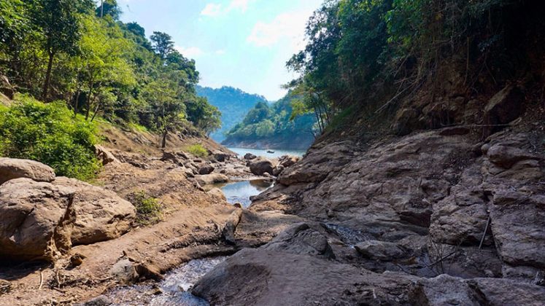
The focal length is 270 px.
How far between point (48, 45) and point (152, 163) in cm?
854

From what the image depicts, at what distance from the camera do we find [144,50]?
55812 mm

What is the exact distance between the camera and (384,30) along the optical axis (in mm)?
14586

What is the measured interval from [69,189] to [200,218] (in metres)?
4.06

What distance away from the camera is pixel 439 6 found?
8422mm

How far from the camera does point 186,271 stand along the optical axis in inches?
251

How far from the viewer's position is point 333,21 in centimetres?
2055

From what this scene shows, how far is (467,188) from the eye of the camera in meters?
7.16

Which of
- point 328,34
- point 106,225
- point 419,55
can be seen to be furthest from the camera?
point 328,34

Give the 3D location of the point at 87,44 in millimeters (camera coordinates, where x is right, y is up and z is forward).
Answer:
(-11135, 6580, 16156)

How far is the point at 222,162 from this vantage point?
40531 mm

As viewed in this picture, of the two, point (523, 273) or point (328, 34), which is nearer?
point (523, 273)

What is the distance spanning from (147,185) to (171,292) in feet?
19.9

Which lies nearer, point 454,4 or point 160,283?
point 160,283

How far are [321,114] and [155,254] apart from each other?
24263 mm

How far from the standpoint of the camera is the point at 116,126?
2766cm

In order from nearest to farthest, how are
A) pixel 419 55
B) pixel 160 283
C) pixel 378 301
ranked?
pixel 378 301 < pixel 160 283 < pixel 419 55

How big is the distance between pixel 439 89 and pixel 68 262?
44.0 ft

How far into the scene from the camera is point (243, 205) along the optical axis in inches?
630

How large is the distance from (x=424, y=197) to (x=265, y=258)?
248 inches

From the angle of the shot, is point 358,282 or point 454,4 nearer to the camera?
point 358,282

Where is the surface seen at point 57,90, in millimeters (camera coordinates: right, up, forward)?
(-15960, 4626, 19859)

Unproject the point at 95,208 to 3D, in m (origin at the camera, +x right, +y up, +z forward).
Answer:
(-4.62, -1.46, 7.01)
